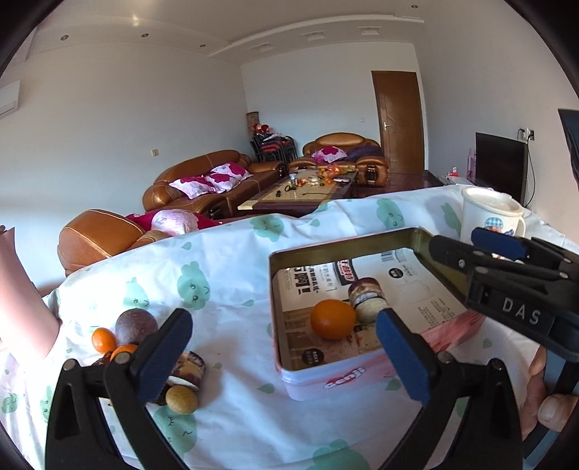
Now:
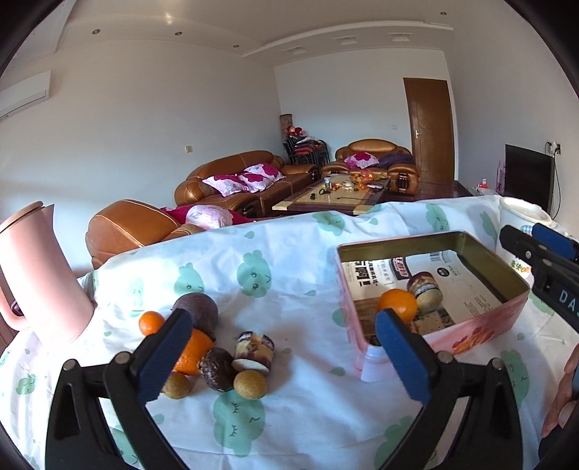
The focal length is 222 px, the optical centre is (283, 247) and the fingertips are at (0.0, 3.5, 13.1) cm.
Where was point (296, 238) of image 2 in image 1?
[232, 246]
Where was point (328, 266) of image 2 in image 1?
[265, 274]
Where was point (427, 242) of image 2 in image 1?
[377, 241]
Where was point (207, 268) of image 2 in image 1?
[150, 281]
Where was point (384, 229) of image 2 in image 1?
[327, 231]
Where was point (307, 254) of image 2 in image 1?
[243, 263]
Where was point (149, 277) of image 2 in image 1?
[101, 293]
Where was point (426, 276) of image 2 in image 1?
[368, 282]
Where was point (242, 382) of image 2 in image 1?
[171, 398]
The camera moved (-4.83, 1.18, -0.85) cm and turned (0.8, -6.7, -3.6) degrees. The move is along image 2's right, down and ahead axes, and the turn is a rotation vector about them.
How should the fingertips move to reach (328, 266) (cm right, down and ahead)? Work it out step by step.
In image 1: (265, 274)
Lens distortion: small
Corrected for the turn = (265, 274) rotated by (-0.8, 6.7, 3.6) degrees = (289, 277)
Parallax in x = 289 - 328 = -39 px
Pixels from centre = 289 - 283 = 6 px
Depth = (focal length * move right - pixels from centre * move ahead) / parallax = (222 * (-4.83) - 6 * (-0.85)) / (-39) = (-1072.26 - (-5.1)) / (-39) = -1067.16 / (-39) = 27.4 cm
Right of the camera = (x - centre x) * depth / focal length = (328 - 283) * 27.4 / 222 = 5.6 cm
Down from the camera = (y - centre y) * depth / focal length = (266 - 247) * 27.4 / 222 = 2.3 cm
Offset = (right, down, depth) - fingertips = (5.6, 2.3, 27.4) - (0.0, 3.5, 13.1) = (5.6, -1.2, 14.3) cm
Between the fingers? no
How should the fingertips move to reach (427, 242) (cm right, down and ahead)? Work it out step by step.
In image 1: (377, 241)
Lens distortion: too large to triangulate
Depth by eye ≈ 25.1 cm
Right of the camera ≈ 19.4 cm
Down from the camera ≈ -0.7 cm
Offset = (right, down, depth) - fingertips = (19.4, -0.7, 25.1) - (0.0, 3.5, 13.1) = (19.4, -4.2, 12.0) cm
Between the fingers? no
